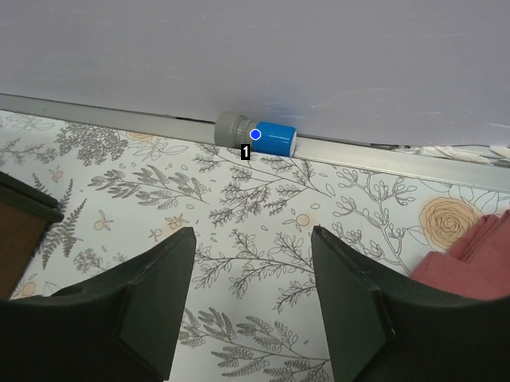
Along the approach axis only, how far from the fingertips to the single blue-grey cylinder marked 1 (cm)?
11.8
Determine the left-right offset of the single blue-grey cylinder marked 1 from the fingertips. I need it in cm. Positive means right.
0.1
